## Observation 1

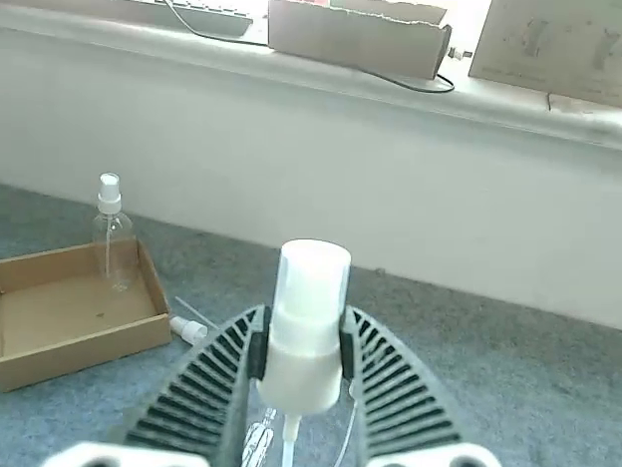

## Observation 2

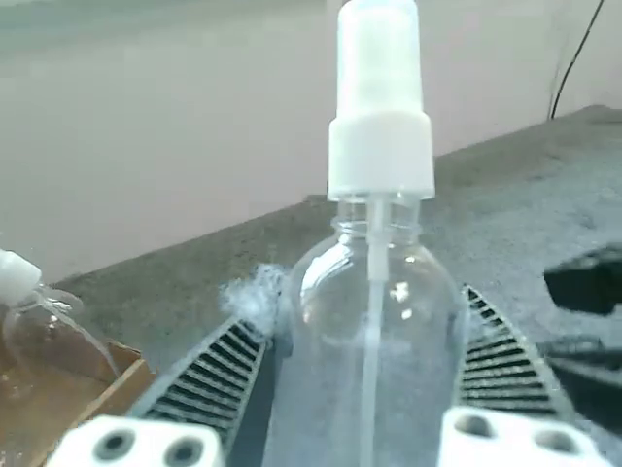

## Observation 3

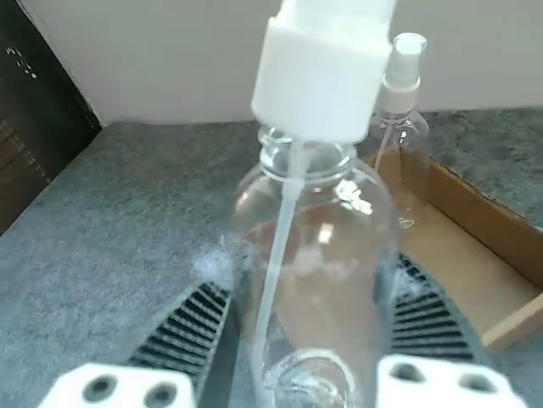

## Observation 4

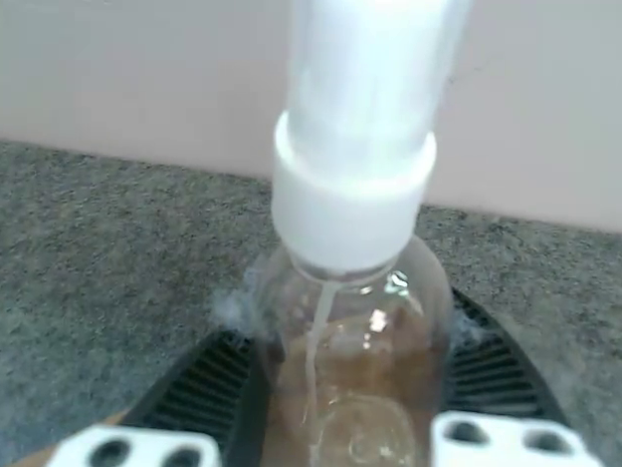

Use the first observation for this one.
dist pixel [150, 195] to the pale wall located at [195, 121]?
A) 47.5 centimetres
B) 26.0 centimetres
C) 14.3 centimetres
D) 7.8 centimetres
C)
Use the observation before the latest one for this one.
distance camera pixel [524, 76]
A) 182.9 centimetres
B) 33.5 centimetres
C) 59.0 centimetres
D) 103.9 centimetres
B)
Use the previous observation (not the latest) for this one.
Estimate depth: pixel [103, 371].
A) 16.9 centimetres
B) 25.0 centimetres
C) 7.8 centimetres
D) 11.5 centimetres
C)
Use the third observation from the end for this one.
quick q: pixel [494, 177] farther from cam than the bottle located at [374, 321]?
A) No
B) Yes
B)
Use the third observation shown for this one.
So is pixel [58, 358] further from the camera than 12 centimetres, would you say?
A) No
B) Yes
B)
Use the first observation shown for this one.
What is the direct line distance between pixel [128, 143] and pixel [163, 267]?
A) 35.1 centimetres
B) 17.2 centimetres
B)
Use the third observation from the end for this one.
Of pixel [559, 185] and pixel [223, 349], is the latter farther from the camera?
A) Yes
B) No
B)
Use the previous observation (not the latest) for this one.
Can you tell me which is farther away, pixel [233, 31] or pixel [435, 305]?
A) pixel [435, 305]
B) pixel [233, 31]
B)
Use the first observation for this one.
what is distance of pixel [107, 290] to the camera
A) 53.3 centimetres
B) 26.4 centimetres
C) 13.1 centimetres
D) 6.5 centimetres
A)
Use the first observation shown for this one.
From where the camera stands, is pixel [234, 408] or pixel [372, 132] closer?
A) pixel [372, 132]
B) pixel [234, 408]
B)
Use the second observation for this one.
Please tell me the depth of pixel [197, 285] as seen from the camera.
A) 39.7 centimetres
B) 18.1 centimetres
A)
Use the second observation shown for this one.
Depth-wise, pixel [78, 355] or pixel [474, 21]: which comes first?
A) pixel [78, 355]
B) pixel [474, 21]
A)
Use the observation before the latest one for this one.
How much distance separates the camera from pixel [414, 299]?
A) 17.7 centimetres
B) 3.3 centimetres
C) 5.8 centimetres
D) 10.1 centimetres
D)
